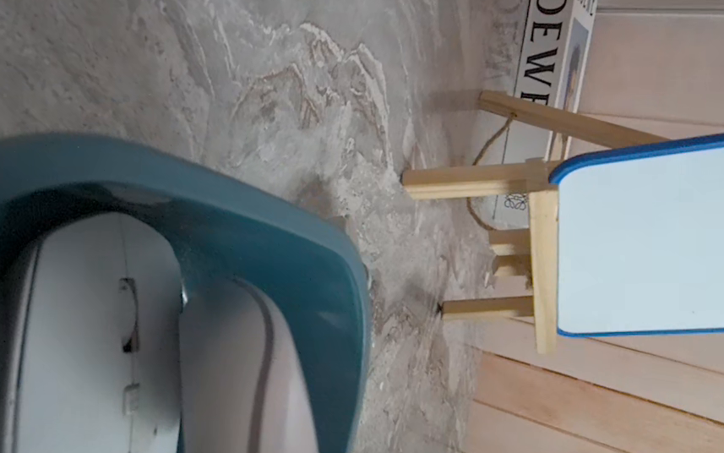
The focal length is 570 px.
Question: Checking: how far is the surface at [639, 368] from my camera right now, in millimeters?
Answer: 759 mm.

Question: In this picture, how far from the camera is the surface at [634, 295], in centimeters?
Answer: 43.7 cm.

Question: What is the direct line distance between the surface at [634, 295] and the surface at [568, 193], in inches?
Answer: 5.2 in.

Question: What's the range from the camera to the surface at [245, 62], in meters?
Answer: 0.200 m.

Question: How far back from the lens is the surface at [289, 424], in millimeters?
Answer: 85 mm.

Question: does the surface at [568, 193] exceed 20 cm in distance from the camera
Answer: Yes.

